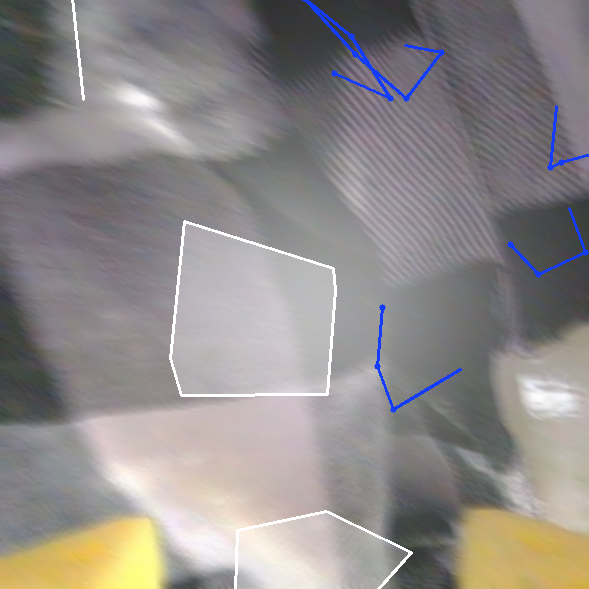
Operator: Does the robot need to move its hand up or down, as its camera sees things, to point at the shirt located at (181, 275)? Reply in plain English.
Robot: In the wrist camera image, pointing straight at the shirt located at (181, 275) requires the gripper to move up.
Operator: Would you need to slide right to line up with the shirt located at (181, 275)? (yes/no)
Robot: no
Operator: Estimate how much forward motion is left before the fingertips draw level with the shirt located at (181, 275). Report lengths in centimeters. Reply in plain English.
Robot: The approach depth from the fingertips to the shirt located at (181, 275) is about 1.6 cm.
